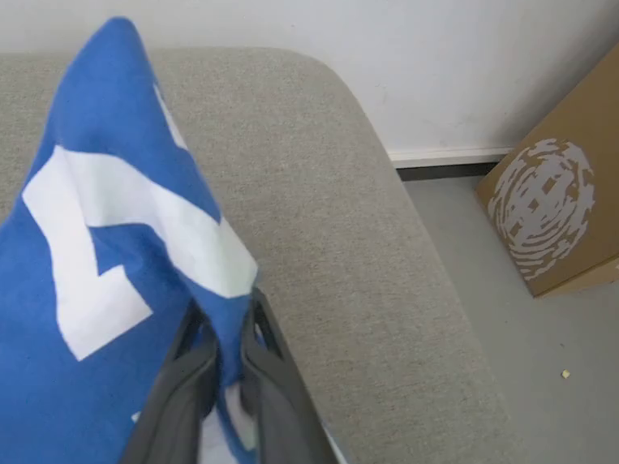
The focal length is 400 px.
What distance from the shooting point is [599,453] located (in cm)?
65.6

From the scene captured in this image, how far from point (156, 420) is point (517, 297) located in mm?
801

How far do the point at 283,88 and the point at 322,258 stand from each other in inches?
6.95

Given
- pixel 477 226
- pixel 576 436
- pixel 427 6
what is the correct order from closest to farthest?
pixel 427 6 < pixel 576 436 < pixel 477 226

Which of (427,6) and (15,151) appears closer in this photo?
(15,151)

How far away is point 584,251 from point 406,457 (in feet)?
1.925

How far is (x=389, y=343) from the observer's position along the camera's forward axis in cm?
25.5

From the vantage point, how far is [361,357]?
0.795ft

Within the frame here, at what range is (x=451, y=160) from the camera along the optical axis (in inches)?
32.16

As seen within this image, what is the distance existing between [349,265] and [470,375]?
100mm

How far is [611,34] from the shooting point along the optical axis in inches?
26.49

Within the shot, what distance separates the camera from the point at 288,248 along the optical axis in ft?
0.864

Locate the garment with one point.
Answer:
[36,345]

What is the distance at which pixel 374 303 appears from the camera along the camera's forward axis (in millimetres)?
266

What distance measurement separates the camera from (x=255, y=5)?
0.454 m

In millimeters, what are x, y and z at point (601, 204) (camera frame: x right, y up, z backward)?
(413, 38, -650)

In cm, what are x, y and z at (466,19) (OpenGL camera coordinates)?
(20.0, 27.5, -56.7)

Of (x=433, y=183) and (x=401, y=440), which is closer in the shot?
(x=401, y=440)
